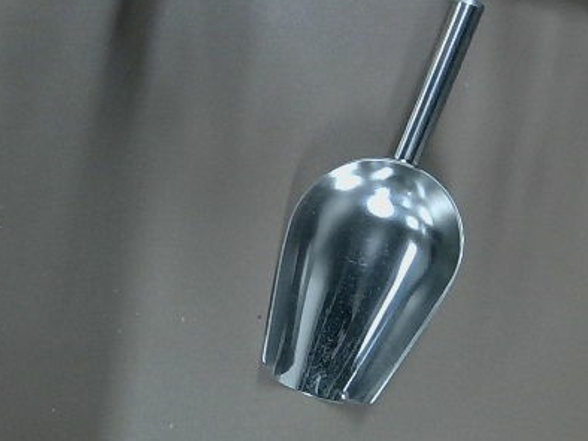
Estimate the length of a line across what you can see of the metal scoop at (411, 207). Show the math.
Real size ≈ 7.7 cm
Endpoints: (336, 170), (462, 232)
Size in pixels = √((462 - 336)² + (232 - 170)²) = 140 px
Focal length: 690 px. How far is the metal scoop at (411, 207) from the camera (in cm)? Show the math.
Depth = focal length · real size / size in pixels = 690 · 7.7 / 140 = 38.0 cm
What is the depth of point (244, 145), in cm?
41.5
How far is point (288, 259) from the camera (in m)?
0.396
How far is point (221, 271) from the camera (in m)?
0.414
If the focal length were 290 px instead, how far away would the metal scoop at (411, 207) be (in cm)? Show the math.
Depth = focal length · real size / size in pixels = 290 · 7.7 / 140 = 15.9 cm
